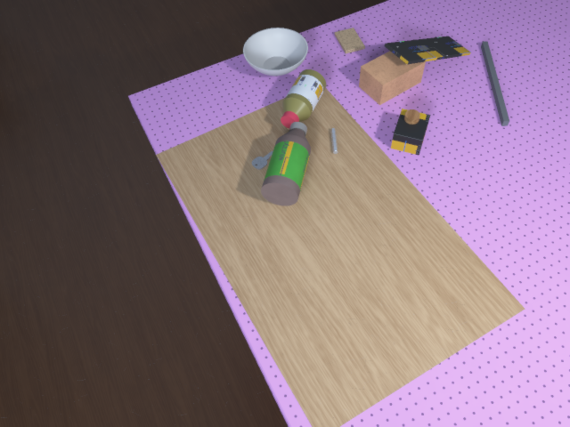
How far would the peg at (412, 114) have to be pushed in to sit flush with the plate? 10 mm.
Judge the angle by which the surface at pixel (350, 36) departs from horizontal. 0°.
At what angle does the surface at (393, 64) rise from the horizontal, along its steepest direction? 0°.
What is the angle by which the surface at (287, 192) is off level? 90°.
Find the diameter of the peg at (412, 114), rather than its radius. 25 mm.
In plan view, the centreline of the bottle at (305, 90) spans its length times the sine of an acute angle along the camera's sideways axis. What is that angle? 28°.
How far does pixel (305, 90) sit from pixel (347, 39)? 216 mm.
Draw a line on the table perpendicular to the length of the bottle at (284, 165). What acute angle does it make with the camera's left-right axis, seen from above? 17°.
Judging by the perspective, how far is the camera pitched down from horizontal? 57°.
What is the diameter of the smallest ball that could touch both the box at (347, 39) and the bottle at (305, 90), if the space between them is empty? 124 mm.
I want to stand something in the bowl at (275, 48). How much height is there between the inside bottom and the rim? 41 mm.
